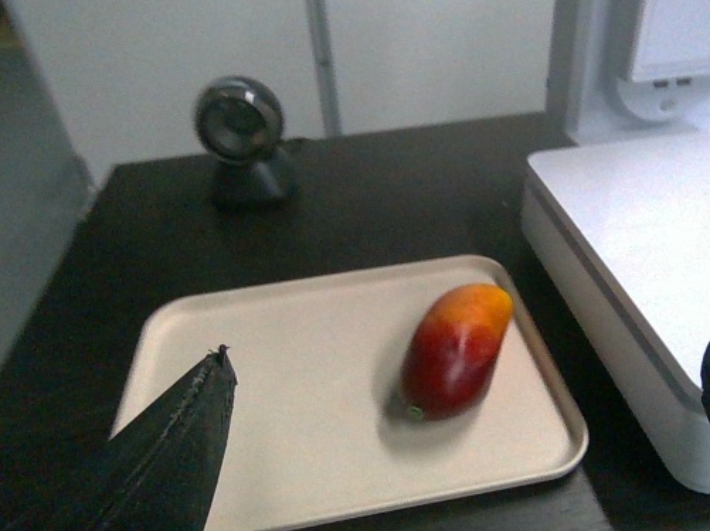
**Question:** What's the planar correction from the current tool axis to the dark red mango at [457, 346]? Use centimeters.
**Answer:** right 2.1 cm / down 16.8 cm

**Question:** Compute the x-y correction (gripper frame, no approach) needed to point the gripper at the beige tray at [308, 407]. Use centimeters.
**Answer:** left 8.0 cm / down 22.7 cm

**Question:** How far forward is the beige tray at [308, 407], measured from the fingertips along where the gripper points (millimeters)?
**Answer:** about 209 mm

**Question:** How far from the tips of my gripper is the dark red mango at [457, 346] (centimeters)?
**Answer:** about 26.5 cm

